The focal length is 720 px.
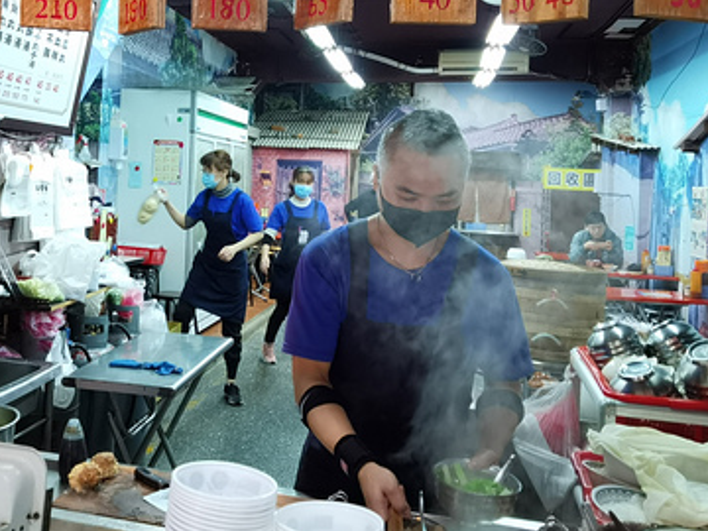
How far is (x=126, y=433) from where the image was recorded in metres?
4.70

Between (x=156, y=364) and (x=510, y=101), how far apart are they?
11.9 metres

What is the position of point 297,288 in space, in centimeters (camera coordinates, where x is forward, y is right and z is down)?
(275, -22, 8)

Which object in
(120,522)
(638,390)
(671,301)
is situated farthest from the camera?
(671,301)

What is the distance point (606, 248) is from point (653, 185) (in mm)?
1076

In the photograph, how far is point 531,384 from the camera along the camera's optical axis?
5.93 metres

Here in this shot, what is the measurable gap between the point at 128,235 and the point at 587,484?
8.16 meters

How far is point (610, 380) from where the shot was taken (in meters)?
4.10

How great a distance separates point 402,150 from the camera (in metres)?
2.73

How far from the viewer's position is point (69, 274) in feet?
15.9

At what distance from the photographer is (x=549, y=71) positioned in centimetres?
1189

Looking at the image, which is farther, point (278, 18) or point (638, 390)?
point (278, 18)

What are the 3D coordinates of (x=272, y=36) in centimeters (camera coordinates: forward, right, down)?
(1215, -143, -399)

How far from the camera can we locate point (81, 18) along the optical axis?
80.6 inches

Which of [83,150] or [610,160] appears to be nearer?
[83,150]

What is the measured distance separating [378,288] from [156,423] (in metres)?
2.33

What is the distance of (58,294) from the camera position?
441 centimetres

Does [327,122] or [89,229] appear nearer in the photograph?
[89,229]

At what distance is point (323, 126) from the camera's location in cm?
1630

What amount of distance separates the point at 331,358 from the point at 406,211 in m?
0.61

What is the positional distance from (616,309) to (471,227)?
19.0 feet

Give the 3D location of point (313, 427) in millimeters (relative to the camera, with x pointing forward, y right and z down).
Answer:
(2670, -163, 557)

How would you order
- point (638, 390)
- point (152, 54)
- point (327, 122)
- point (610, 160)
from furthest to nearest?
point (327, 122), point (610, 160), point (152, 54), point (638, 390)
